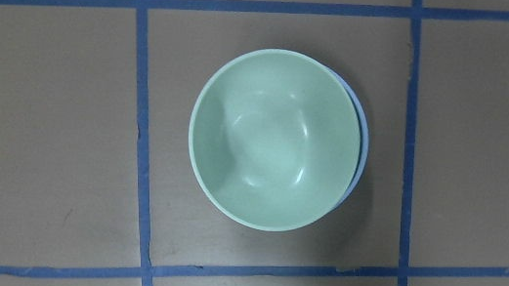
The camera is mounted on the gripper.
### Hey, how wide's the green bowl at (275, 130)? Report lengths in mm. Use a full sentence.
The green bowl at (275, 130) is roughly 135 millimeters across.

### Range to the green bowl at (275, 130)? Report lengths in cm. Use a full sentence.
The estimated depth of the green bowl at (275, 130) from the camera is 40.2 centimeters.

